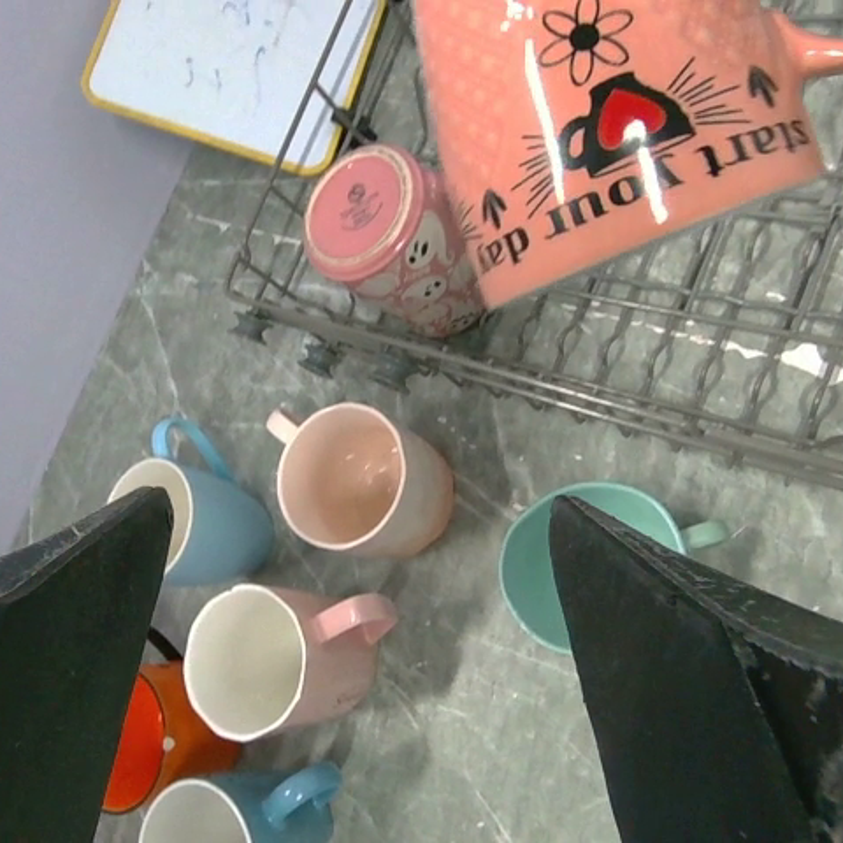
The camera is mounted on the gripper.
**Does the right half of the photo contain less or more of the light blue mug at column 271, row 808 than the left half? Format: JSON**
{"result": "less"}

**In pixel coordinates, is x of the teal mug at column 529, row 587 minus x of the light blue mug at column 271, row 808 positive or negative? Format: JSON**
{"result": "positive"}

**If a loop walks image rows from top to bottom, which of the teal mug at column 529, row 587 or the light blue mug at column 271, row 808 does it hit last? Format: JSON**
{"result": "the light blue mug"}

**Which of the pale pink mug at column 280, row 659 or the teal mug at column 529, row 587 would come nearer the other if slid leftward in the camera's view? Format: JSON**
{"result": "the teal mug"}

**If the robot turns its camera a little to the right, does the pale pink mug at column 280, row 659 move toward the middle of the view? Format: JSON**
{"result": "no"}

